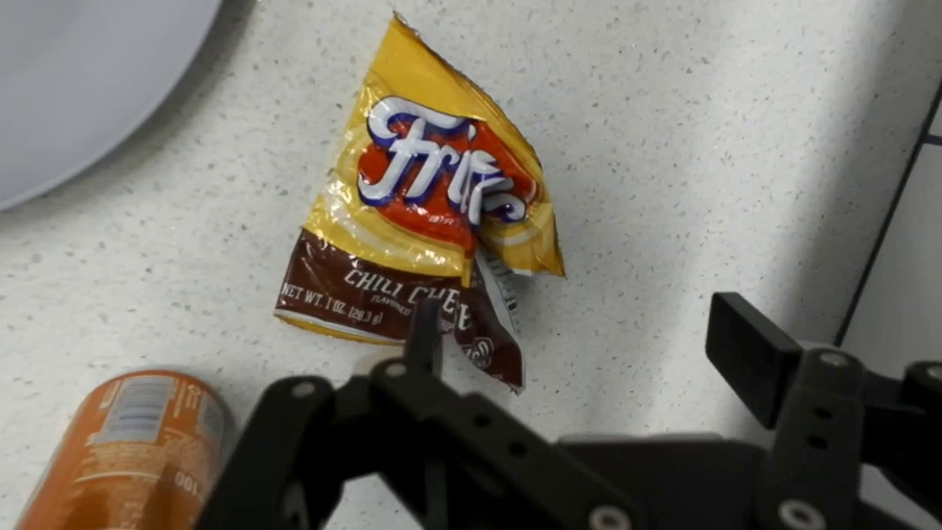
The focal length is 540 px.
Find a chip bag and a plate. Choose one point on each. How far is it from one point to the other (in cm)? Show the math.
Chip bag: at (430, 223), depth: about 21.9 cm
Plate: at (96, 54), depth: about 17.6 cm
Difference in the image plane: about 11.8 cm
Depth difference = 21.9 - 17.6 = 4.3 cm
Distance = sqrt(difference in the image plane^2 + depth difference^2) = sqrt(11.8^2 + 4.3^2) = 12.6 cm
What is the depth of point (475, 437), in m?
0.087
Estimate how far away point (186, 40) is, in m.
0.177
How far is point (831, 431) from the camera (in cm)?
8.6
